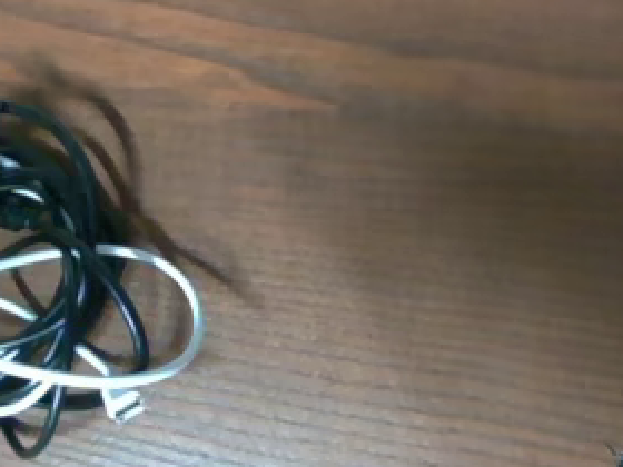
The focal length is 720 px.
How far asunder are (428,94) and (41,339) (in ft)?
0.47

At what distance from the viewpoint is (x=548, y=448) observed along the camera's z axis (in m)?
0.21

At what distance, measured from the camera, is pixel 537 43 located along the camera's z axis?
0.762 feet

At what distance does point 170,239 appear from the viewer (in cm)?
23.5

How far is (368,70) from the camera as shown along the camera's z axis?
0.24 m

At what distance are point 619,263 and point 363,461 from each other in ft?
0.31

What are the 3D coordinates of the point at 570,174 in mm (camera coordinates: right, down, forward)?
(75, -17, 225)

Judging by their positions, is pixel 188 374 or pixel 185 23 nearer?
pixel 188 374

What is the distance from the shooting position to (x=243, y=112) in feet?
0.78

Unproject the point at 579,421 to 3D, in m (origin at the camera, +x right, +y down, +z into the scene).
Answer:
(0.076, 0.054, 0.212)

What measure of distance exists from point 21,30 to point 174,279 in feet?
0.36

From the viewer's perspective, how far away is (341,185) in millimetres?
231

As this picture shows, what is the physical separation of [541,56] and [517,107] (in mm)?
17

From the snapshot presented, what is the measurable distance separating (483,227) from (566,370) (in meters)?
0.05

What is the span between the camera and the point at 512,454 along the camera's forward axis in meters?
0.21

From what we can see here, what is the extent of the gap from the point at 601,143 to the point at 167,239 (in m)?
0.14

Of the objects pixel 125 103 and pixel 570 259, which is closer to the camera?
pixel 570 259

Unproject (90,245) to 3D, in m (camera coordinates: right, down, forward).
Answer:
(-0.070, 0.004, 0.221)

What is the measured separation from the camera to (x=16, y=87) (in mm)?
250

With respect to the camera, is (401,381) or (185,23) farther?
(185,23)

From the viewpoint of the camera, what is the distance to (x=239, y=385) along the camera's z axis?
22.4cm
